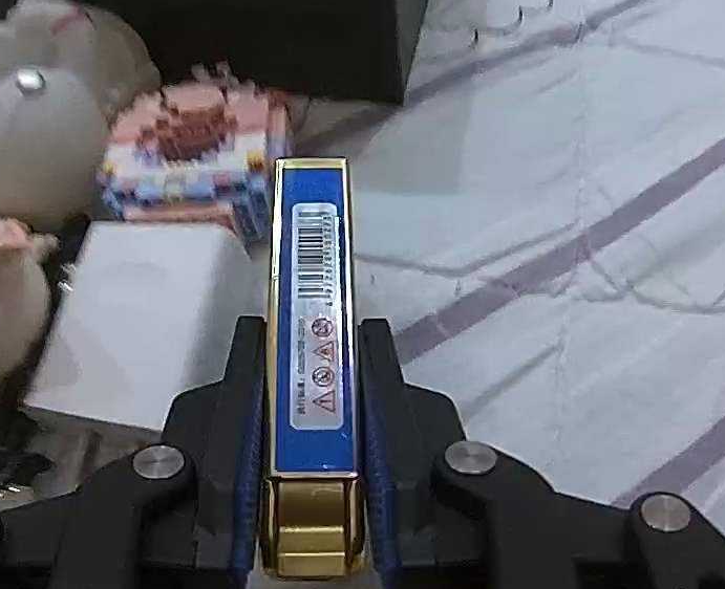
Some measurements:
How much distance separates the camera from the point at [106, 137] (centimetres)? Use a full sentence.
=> The depth of the point at [106, 137] is 16.4 cm.
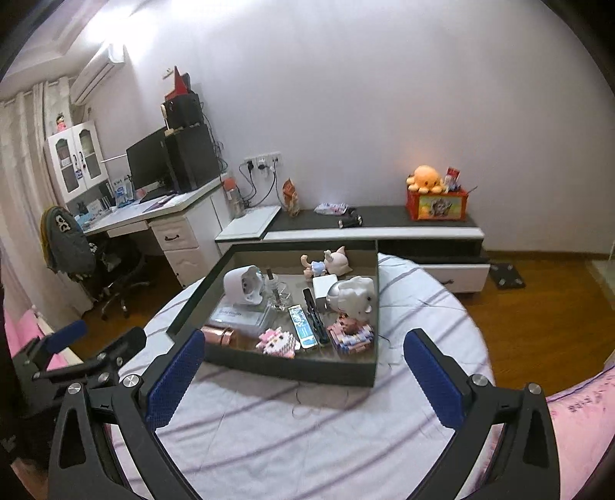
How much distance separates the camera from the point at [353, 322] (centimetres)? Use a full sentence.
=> The depth of the point at [353, 322] is 28.8 cm.
